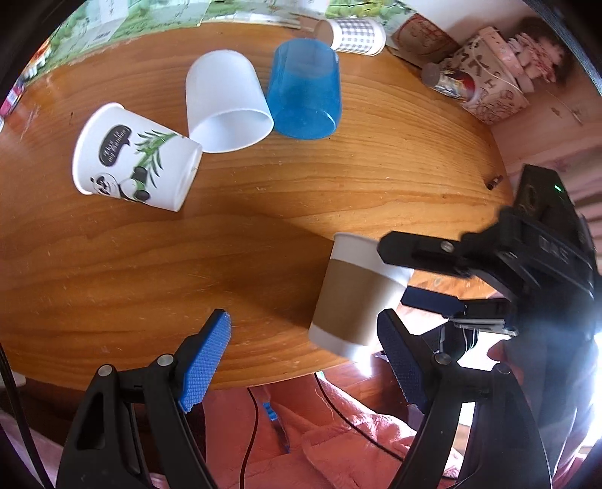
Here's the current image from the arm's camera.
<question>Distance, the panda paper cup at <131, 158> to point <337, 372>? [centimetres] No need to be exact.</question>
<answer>The distance separating the panda paper cup at <131, 158> and point <337, 372> is roughly 116cm.</answer>
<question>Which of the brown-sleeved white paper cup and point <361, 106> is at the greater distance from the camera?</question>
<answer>When the brown-sleeved white paper cup and point <361, 106> are compared by camera distance, the farther is point <361, 106>.</answer>
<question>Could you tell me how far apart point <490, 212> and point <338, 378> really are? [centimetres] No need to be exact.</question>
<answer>distance from point <490, 212> to point <338, 378> is roughly 100cm</answer>
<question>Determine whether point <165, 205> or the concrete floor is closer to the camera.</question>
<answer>I don't see the concrete floor anywhere in the frame.</answer>
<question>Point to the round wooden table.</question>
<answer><112, 263></answer>
